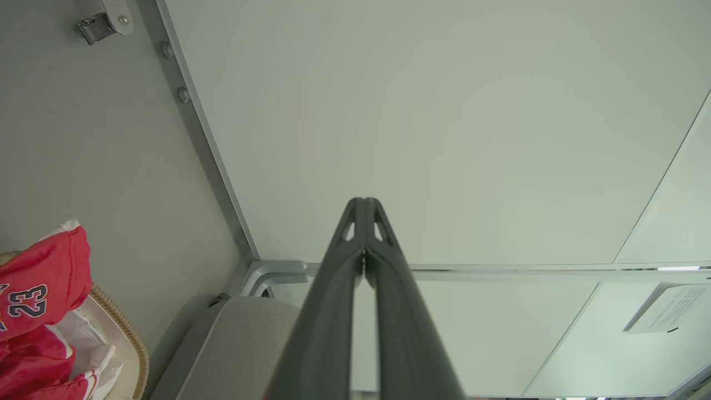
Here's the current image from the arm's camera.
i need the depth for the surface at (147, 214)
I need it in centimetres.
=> It's about 54.1 cm away.
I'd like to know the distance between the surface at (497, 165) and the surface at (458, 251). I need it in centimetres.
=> Roughly 29.9 cm in a straight line.
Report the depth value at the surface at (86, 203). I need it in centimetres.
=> 42.6 cm.
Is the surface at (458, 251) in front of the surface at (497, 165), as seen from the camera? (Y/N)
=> N
